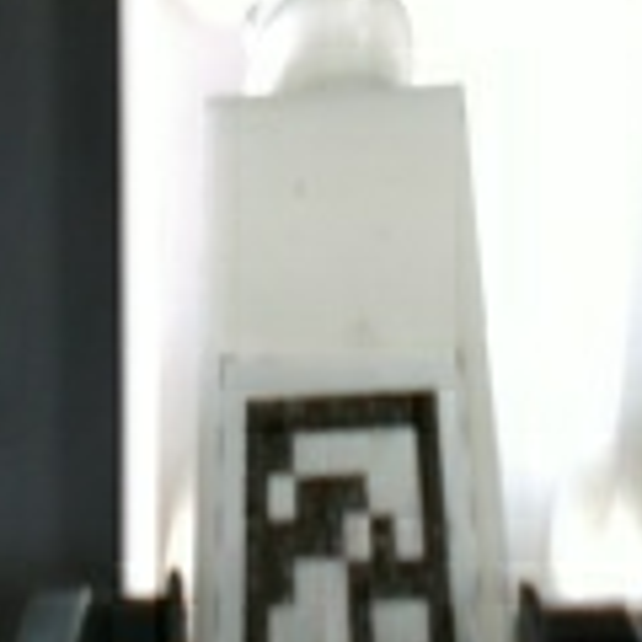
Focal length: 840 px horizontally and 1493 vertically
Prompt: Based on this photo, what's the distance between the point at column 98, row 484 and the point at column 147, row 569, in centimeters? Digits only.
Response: 3.2

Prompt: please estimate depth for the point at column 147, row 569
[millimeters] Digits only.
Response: 228

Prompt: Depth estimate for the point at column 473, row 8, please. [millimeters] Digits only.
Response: 239

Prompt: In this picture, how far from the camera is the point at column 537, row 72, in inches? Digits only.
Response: 9.6

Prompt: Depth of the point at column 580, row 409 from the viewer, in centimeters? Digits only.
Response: 26.3

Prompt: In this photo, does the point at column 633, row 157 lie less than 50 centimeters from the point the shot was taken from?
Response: yes

